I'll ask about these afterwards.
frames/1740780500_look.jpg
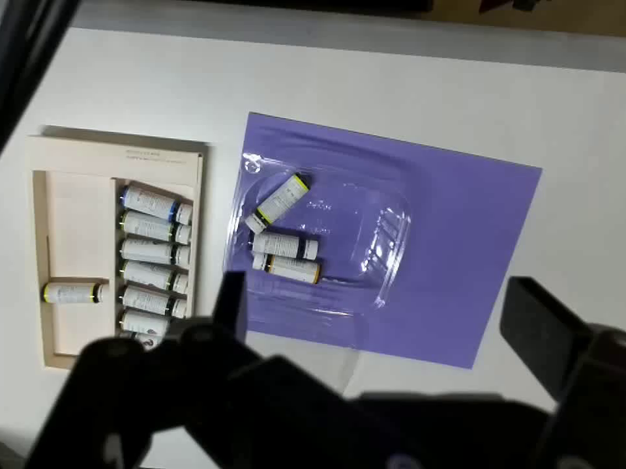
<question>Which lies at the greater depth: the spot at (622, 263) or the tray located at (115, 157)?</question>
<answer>The spot at (622, 263), it's more distant.</answer>
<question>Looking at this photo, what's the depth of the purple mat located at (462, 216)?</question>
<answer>That's 560 mm.</answer>
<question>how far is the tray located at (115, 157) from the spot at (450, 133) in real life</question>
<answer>~360 mm</answer>
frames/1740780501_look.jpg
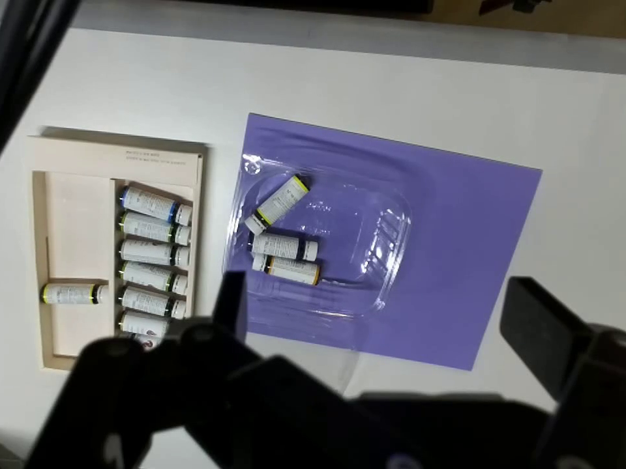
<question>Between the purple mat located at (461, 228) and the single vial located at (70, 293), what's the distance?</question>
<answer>My estimate is 461 mm.</answer>
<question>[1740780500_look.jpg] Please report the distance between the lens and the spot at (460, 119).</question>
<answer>Estimated at 527 mm.</answer>
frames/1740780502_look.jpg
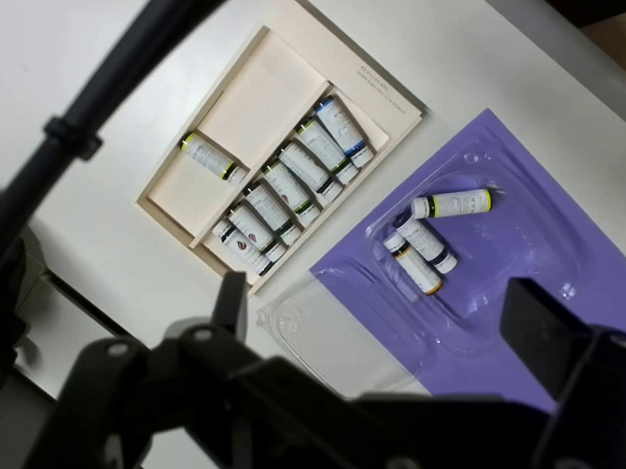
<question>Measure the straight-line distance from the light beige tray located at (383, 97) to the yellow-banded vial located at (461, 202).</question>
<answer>Roughly 133 mm.</answer>
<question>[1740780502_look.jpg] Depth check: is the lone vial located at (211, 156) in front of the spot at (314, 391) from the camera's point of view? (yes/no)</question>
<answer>no</answer>
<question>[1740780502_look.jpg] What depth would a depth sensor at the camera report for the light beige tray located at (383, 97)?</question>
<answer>It's roughly 479 mm from the lens.</answer>
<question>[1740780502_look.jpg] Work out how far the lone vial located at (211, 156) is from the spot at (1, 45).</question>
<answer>Around 289 mm, point to point.</answer>
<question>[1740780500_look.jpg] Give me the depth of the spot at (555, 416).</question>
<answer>Looks like 81 mm.</answer>
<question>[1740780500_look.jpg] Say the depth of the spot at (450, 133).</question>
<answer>530 mm.</answer>
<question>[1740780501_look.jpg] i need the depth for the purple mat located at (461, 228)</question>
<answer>Maybe 564 mm.</answer>
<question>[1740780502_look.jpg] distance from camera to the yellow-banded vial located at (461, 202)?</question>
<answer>497 mm or so.</answer>
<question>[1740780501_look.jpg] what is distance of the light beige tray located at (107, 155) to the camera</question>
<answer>Close to 492 mm.</answer>
